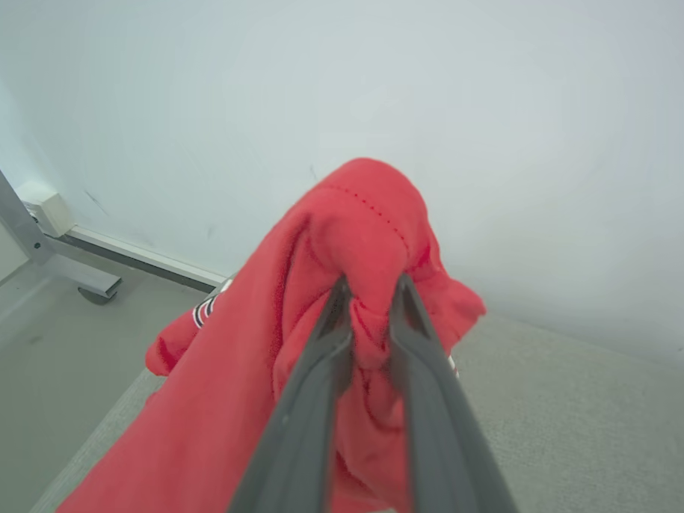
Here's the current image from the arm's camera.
Query: How far from the camera would you say the spot at 330,32 is in mm?
Result: 376
Query: Give me the depth of the spot at 261,206. (in mm)
Result: 527
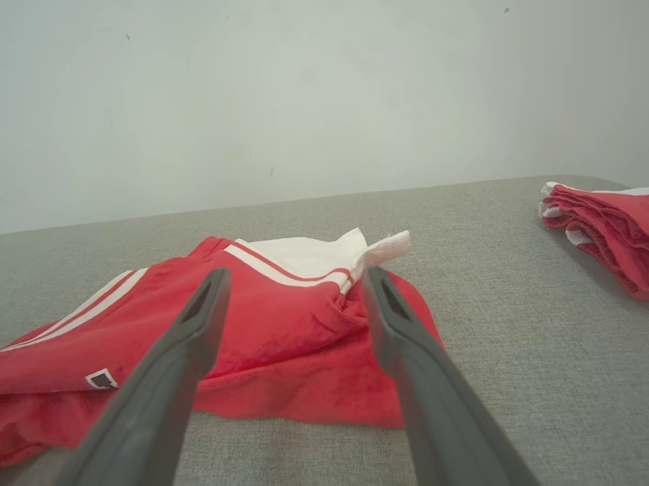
Query: How far from the camera would you say the spot at 333,207 is in mm?
Result: 417
Query: Give me the depth of the spot at 422,288. (in mm)
Result: 256
